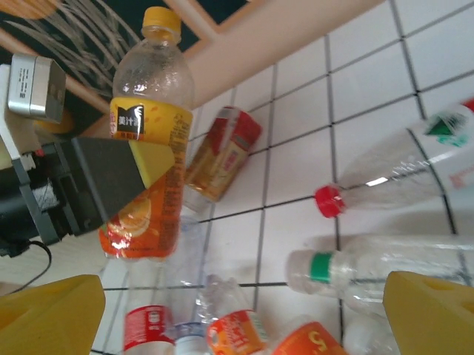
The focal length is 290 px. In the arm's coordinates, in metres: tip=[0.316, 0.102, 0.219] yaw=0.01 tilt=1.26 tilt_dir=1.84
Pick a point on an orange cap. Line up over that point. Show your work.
Orange cap: pixel (157, 15)
Going straight down, the gripper lands: below the picture
Gap right in the picture ≈ -0.047 m
Gap up in the picture ≈ 0.217 m
Picture right, in the arm's axes = (cos(yaw), sin(yaw)) = (cos(0.01), sin(0.01)) = (1.000, 0.010)
Picture up, in the arm's axes = (-sin(yaw), cos(yaw)) = (-0.010, 1.000)
Move = gap right * picture right + gap up * picture up = -0.047 * (1.000, 0.010) + 0.217 * (-0.010, 1.000) = (-0.049, 0.217) m
Goal = tip + move = (0.316, 0.102) + (-0.049, 0.217) = (0.267, 0.319) m
Length of the move = sqrt((-0.049)^2 + 0.217^2) = 0.222 m
Already lined up (within 0.02 m)? 0.222 >= 0.02, so no
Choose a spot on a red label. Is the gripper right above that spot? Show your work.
Red label: pixel (147, 323)
Going straight down, the gripper lands: below the picture
Gap right in the picture ≈ -0.272 m
Gap up in the picture ≈ 0.065 m
Picture right, in the arm's axes = (cos(yaw), sin(yaw)) = (cos(0.01), sin(0.01)) = (1.000, 0.010)
Picture up, in the arm's axes = (-sin(yaw), cos(yaw)) = (-0.010, 1.000)
Move = gap right * picture right + gap up * picture up = -0.272 * (1.000, 0.010) + 0.065 * (-0.010, 1.000) = (-0.273, 0.062) m
Goal = tip + move = (0.316, 0.102) + (-0.273, 0.062) = (0.043, 0.164) m
Length of the move = sqrt((-0.273)^2 + 0.062^2) = 0.280 m
Lined up (within 0.02 m)? 0.280 >= 0.02, so no
